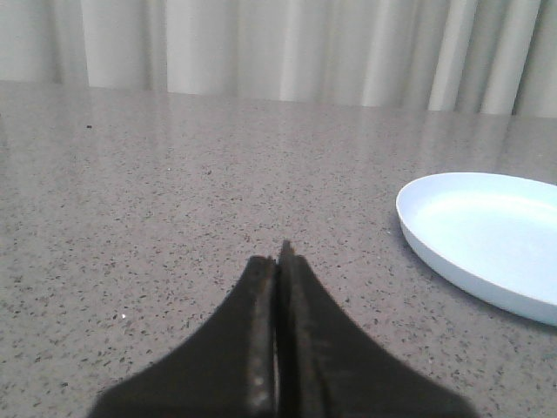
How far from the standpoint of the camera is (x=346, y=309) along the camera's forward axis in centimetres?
23.4

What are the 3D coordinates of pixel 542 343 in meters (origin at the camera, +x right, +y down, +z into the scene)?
(0.134, 0.078, 0.219)

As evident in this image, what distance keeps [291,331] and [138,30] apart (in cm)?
69.2

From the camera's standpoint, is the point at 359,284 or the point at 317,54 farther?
the point at 317,54

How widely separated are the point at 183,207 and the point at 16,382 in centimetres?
16.9

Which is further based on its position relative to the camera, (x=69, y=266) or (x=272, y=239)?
(x=272, y=239)

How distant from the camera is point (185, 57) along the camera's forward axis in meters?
0.674

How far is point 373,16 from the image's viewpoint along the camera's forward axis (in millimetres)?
651

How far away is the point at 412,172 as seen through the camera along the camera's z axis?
0.432 metres

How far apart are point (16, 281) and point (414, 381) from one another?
24.2 centimetres

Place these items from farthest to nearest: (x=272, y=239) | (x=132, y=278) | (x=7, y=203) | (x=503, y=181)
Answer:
(x=503, y=181) > (x=7, y=203) > (x=272, y=239) > (x=132, y=278)

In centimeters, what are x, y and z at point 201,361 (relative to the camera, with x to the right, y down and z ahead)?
(-1.2, 2.7, 6.7)

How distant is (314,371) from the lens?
0.068 meters

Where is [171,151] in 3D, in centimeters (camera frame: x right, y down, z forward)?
(-11.2, -3.9, 44.4)

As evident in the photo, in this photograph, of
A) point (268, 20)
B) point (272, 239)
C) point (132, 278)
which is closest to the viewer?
point (132, 278)

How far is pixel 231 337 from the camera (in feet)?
0.248

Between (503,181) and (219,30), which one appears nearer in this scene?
(503,181)

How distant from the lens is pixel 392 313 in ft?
0.765

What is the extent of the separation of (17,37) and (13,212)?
50.2cm

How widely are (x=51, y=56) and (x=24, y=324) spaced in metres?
0.623

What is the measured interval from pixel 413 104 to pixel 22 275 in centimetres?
62.3

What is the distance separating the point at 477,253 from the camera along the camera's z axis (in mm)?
295

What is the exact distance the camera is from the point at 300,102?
2.286 ft
